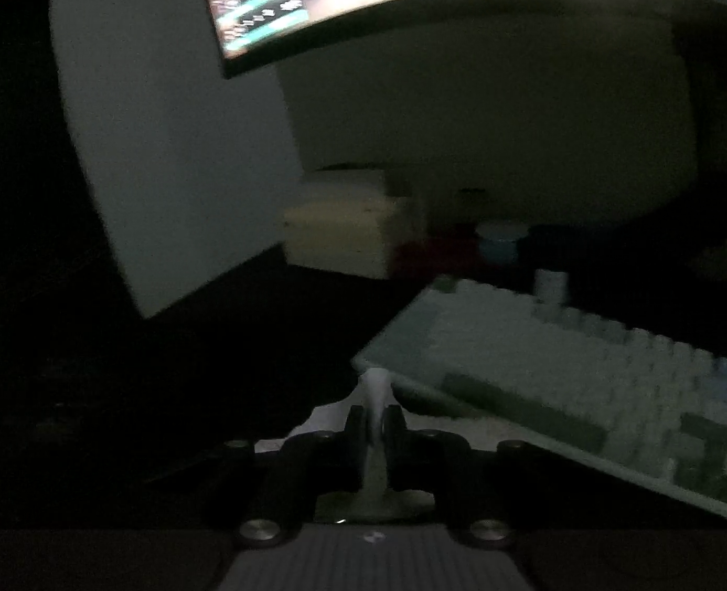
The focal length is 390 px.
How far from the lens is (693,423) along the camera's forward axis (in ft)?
0.585

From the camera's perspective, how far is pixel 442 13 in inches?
6.73

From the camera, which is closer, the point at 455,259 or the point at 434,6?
the point at 434,6

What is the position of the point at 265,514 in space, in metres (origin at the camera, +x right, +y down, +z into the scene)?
(-0.016, 0.035, 0.057)

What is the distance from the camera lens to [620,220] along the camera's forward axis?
0.382 meters

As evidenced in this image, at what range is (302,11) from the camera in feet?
0.710

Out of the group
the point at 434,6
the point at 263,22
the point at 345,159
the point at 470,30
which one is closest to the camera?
the point at 434,6

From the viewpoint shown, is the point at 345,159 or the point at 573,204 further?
the point at 345,159

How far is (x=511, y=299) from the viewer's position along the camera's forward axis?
319 mm

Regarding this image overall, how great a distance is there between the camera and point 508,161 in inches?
17.62

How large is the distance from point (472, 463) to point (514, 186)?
1.484ft

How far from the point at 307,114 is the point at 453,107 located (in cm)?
27.4

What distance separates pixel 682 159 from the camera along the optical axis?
297 millimetres

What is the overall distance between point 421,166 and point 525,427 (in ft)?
1.339

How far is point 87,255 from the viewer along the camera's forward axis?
0.958 m

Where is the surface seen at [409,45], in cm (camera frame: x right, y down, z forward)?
(5.8, -33.4, 45.1)

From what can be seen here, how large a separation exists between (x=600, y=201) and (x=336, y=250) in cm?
31.5

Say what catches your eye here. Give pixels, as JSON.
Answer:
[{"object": "pale folded cloth", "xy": [377, 391]}]
